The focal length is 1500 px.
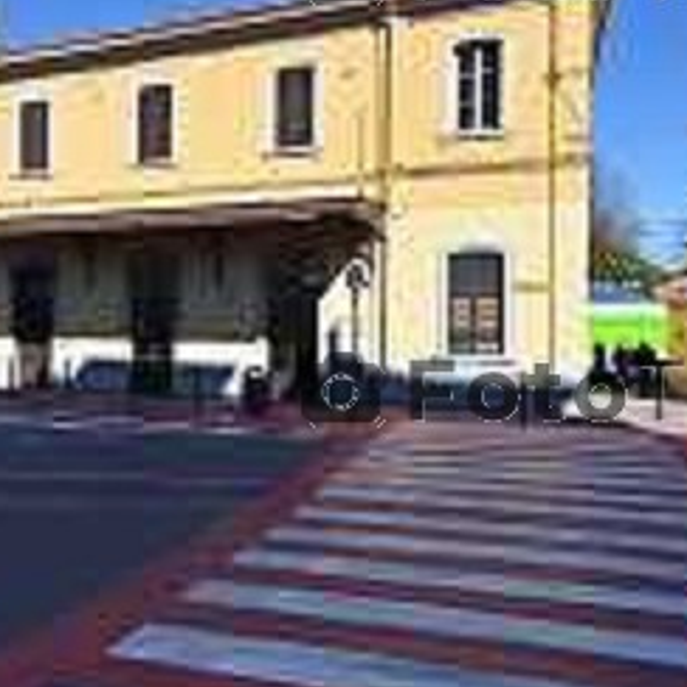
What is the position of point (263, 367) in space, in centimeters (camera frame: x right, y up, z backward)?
(-136, -40, -2545)

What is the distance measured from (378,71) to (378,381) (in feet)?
16.5

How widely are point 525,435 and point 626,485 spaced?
5812 mm

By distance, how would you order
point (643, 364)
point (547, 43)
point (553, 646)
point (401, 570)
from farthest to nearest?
point (643, 364), point (547, 43), point (401, 570), point (553, 646)

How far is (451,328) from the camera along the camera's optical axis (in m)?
23.9

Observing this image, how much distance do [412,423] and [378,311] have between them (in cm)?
337

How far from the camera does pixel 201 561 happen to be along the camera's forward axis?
362 inches

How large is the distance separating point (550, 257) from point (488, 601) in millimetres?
15345

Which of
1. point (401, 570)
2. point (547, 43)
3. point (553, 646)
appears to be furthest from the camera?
point (547, 43)

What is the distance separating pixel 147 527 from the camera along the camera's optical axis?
10.7m

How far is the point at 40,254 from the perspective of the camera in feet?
92.3

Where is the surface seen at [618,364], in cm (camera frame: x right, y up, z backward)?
(563, -43, -3186)

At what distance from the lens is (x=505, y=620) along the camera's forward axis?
7.62 meters

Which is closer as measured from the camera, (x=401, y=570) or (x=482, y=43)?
(x=401, y=570)

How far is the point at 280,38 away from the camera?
83.5 feet

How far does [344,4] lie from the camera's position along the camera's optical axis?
24.7 metres

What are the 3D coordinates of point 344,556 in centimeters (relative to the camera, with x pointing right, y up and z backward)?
(0, -132, -939)

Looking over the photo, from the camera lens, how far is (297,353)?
25340 mm

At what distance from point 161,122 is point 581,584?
19.4 meters

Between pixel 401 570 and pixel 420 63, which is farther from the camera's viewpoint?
pixel 420 63

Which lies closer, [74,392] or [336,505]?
[336,505]

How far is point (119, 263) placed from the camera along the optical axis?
2712 centimetres

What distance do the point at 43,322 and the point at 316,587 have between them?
20.7m
